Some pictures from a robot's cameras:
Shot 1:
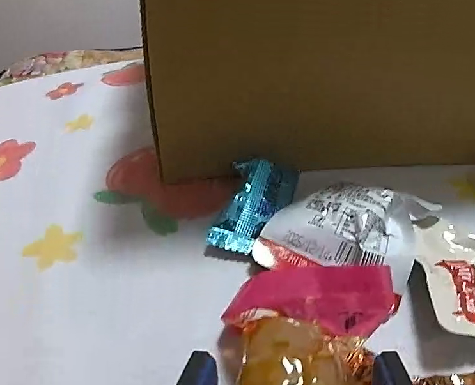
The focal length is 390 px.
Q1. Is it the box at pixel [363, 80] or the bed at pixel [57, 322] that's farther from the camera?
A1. the box

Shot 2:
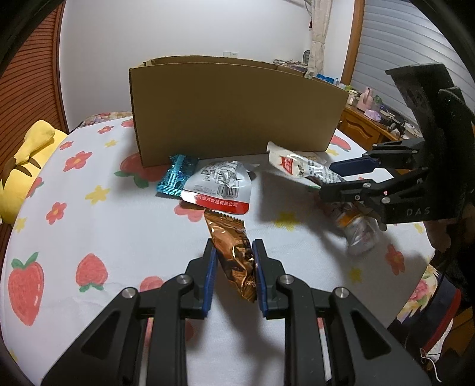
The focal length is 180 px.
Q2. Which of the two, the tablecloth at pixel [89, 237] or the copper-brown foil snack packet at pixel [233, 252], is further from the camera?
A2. the tablecloth

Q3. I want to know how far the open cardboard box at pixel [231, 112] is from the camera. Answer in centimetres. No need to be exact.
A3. 19 centimeters

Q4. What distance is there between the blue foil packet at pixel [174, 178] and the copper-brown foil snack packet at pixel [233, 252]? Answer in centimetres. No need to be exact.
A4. 11 centimeters

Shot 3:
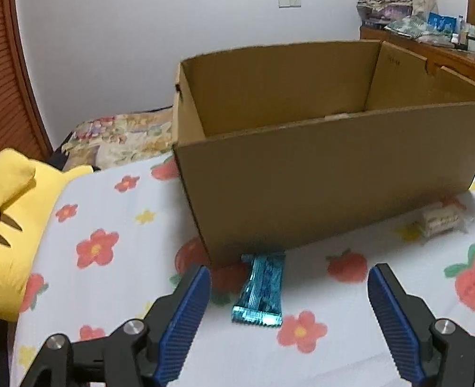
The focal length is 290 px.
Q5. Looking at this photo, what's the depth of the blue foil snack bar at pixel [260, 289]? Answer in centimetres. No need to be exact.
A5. 21 centimeters

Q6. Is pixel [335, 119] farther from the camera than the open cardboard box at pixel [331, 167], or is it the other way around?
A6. the open cardboard box at pixel [331, 167]

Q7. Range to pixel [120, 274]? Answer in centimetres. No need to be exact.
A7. 25 centimeters

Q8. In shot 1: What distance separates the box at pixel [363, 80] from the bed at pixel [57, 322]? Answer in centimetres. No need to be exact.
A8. 18 centimeters

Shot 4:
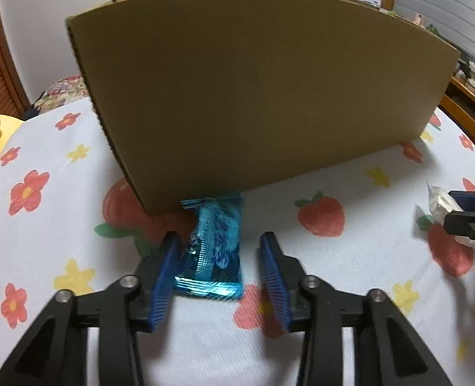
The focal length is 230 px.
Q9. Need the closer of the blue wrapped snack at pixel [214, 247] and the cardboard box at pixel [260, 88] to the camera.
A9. the cardboard box

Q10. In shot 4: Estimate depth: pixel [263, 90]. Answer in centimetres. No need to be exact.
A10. 9 centimeters

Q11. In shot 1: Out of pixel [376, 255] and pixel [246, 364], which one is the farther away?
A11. pixel [376, 255]

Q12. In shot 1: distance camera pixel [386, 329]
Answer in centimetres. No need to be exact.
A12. 14 centimeters

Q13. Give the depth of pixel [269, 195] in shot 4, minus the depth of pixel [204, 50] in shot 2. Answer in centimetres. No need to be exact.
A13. -131 centimeters

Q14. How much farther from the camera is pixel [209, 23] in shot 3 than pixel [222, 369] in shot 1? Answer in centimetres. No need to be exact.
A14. 160 centimeters

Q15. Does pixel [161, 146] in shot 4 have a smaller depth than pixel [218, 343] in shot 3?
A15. yep

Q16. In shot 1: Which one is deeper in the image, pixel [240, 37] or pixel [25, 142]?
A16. pixel [25, 142]

